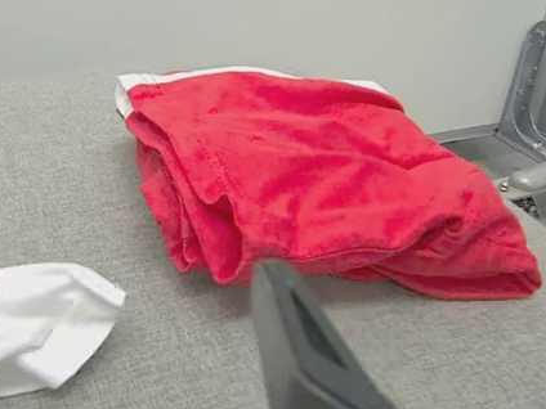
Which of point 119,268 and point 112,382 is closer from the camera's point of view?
point 112,382

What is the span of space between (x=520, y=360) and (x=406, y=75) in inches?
30.51

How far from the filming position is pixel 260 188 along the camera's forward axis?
257 millimetres

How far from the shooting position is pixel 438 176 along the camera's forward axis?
316mm

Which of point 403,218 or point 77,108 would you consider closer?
point 403,218

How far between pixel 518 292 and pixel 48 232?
0.20 m

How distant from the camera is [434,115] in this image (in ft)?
3.47

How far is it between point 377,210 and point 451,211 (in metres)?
0.03

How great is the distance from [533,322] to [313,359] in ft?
0.73

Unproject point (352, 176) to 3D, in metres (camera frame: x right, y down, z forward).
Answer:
(0.032, -0.012, 0.284)

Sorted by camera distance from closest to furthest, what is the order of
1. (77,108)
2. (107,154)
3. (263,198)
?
(263,198) → (107,154) → (77,108)

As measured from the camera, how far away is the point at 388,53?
95.8 centimetres

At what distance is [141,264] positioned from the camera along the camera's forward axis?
270 mm

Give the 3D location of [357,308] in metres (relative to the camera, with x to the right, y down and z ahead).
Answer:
(0.032, 0.042, 0.271)

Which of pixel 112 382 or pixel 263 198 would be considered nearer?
pixel 112 382

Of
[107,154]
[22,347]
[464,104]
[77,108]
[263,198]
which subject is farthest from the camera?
[464,104]

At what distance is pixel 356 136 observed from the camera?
0.34m

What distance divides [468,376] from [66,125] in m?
0.26

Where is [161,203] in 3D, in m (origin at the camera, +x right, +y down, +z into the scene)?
(-0.045, 0.000, 0.258)

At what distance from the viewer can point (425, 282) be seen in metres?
0.28

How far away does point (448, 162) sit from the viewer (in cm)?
33.3

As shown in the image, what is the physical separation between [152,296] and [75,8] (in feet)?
1.87

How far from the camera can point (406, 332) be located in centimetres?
26.5
